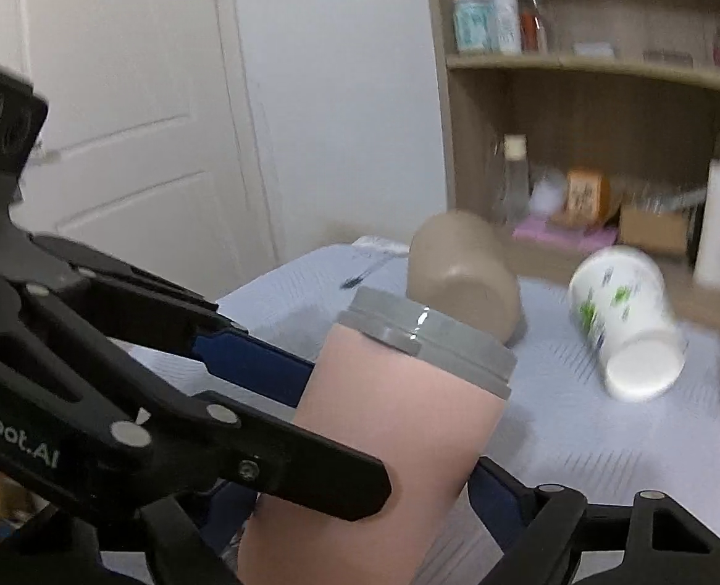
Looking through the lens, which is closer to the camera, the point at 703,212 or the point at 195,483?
the point at 195,483

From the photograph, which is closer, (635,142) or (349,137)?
(635,142)

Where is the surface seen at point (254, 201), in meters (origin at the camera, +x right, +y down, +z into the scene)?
(-0.359, -0.320, 1.541)

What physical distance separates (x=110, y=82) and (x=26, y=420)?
52.93 inches

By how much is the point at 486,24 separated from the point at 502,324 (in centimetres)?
56.4

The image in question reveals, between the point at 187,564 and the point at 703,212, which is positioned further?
the point at 703,212

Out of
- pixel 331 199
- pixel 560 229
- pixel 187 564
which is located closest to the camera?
pixel 187 564

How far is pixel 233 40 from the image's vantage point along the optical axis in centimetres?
132.9

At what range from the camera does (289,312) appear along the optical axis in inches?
15.99

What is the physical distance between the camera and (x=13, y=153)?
0.127 meters

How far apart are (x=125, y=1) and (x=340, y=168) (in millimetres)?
864

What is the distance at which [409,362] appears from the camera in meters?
0.122

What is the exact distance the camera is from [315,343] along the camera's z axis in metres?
0.352

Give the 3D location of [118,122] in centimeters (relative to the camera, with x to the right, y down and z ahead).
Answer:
(-67.1, -50.4, 111.6)

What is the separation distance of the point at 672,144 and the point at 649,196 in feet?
0.396

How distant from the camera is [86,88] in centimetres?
101.5

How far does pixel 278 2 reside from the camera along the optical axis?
1231 mm

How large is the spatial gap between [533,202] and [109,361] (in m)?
0.869

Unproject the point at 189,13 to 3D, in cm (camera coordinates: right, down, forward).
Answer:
(-52.1, -89.8, 118.7)

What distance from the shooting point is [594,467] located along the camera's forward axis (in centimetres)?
20.5

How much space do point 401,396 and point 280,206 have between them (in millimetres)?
1538

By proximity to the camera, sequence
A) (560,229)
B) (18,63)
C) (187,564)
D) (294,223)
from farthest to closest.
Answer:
(294,223) → (18,63) → (560,229) → (187,564)

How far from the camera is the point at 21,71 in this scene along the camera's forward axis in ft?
2.801
